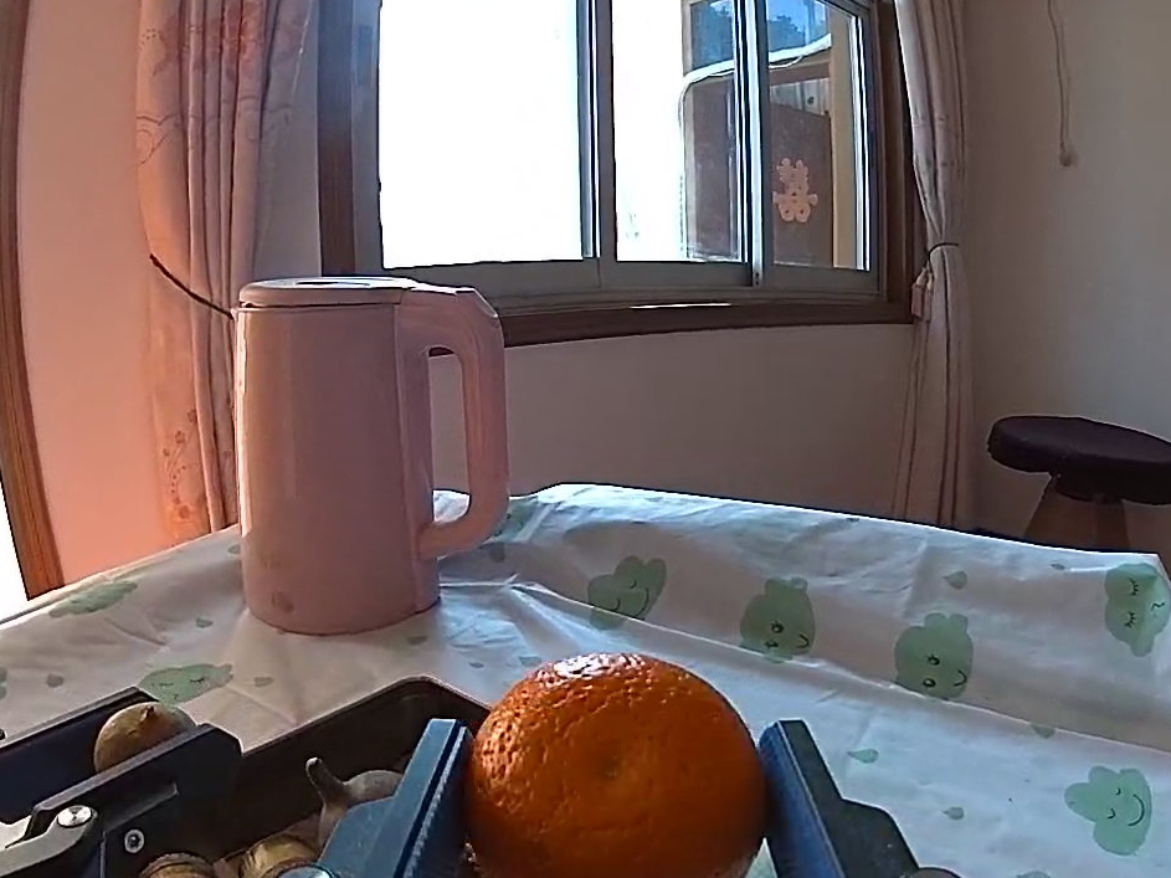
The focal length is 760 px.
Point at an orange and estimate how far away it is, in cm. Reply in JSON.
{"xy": [615, 795], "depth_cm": 9.7}
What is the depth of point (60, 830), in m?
0.102
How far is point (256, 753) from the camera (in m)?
0.258
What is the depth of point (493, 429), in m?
0.443
